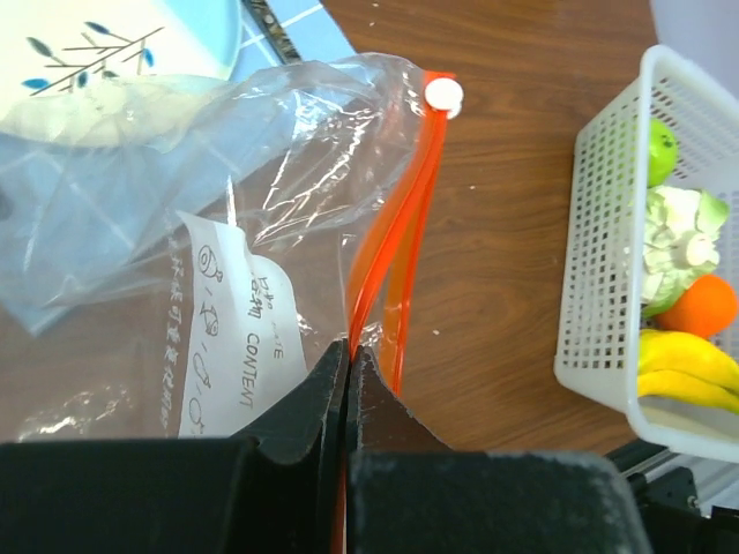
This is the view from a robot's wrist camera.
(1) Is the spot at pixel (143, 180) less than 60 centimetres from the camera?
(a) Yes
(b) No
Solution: a
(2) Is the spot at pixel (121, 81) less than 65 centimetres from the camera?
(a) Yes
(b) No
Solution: a
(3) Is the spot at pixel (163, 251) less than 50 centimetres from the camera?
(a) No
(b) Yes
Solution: b
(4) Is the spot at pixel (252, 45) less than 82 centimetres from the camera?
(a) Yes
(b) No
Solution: a
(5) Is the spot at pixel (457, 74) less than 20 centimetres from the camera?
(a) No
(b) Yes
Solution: a
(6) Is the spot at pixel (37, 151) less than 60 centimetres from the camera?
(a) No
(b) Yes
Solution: b
